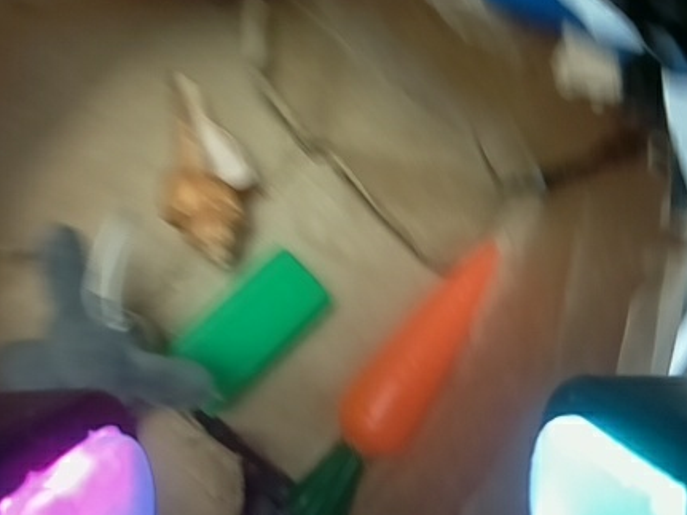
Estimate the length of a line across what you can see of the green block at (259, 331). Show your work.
Physical span ~ 2.9 cm
Endpoints: (227, 296), (281, 355)
Span in the image = sqrt((281 - 227)**2 + (355 - 296)**2) = 80 px
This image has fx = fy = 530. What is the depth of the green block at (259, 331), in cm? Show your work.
Distance from the camera = focal length * physical span / span in the image = 530 * 2.9 / 80 = 19.2 cm
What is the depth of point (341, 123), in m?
0.227
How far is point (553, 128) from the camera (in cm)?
19.1
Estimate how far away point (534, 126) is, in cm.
20.3
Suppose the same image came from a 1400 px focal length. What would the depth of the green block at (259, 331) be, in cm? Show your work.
Distance from the camera = focal length * physical span / span in the image = 1400 * 2.9 / 80 = 50.8 cm
